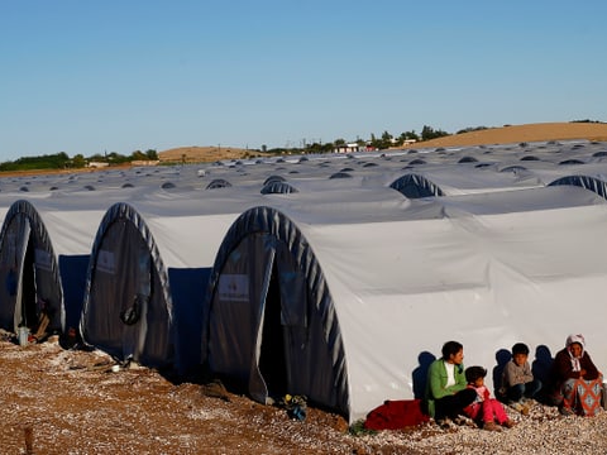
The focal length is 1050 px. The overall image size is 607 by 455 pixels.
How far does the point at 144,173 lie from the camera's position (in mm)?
52162

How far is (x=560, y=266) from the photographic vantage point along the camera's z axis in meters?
12.5

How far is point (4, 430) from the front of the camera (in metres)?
11.4

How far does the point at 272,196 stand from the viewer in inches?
623

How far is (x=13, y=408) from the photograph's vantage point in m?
12.5

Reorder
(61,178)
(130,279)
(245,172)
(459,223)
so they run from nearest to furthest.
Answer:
1. (459,223)
2. (130,279)
3. (245,172)
4. (61,178)

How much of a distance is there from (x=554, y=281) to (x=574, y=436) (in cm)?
263

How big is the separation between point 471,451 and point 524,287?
298cm

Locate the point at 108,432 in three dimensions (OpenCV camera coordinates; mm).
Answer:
(-2042, 2149, 11050)

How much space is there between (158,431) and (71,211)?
351 inches

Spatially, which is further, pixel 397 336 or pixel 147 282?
pixel 147 282

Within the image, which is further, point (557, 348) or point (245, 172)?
point (245, 172)

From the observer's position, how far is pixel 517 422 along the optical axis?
10.7 meters

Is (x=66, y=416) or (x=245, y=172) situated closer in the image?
(x=66, y=416)

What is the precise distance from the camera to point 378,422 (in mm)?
10581

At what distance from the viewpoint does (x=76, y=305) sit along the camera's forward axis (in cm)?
1831

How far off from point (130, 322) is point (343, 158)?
123 feet

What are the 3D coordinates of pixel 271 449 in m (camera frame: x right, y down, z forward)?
(-0.31, 2.14, 10.14)

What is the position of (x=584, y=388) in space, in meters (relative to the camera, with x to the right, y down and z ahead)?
(2.96, 1.70, 10.95)

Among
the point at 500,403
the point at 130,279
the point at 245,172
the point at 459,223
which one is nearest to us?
the point at 500,403

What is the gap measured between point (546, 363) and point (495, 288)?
3.35 feet

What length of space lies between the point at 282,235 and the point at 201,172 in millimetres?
32010

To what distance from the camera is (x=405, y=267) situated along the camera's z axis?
1187 cm
